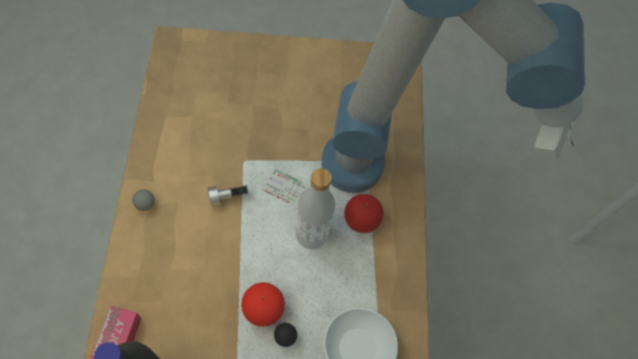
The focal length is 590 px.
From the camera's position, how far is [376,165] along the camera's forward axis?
110.7 centimetres

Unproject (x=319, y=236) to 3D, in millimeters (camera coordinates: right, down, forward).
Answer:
(1, 98, 1007)

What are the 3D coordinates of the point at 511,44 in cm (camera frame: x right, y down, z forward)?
(23.0, -16.2, 72.4)

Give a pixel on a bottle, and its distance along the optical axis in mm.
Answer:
(315, 211), 925 mm

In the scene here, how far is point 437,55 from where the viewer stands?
207.0cm

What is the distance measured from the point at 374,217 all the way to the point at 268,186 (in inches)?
8.48

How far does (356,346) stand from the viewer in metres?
0.986

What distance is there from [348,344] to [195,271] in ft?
0.966

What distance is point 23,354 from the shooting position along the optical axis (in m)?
1.529

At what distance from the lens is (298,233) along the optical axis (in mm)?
1027

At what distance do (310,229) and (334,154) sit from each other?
193 millimetres

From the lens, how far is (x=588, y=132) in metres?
1.969

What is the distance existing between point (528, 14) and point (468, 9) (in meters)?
0.084

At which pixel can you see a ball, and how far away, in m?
(285, 334), 0.951 m

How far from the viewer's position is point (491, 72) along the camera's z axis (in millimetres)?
2053

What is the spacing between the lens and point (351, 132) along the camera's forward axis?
944 millimetres

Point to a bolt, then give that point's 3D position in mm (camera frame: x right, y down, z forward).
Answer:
[224, 194], at (-174, 27, 1067)
